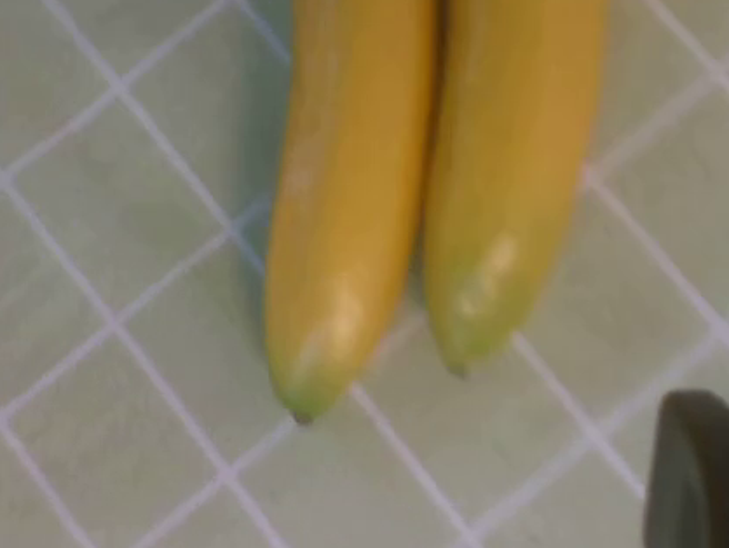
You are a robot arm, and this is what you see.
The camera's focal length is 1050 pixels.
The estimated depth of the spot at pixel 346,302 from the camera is two hundred forty-four millimetres.
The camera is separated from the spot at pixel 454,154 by two hundred forty-five millimetres.
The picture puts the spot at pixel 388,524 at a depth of two hundred seventy-seven millimetres.
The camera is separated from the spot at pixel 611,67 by two hundred seventy-eight millimetres.
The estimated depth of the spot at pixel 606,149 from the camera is two hundred seventy-seven millimetres.
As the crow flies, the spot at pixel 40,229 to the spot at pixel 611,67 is one hundred sixty-two millimetres.
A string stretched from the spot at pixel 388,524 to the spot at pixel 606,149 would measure one hundred thirteen millimetres.
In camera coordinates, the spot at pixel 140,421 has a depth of two hundred eighty-nine millimetres.
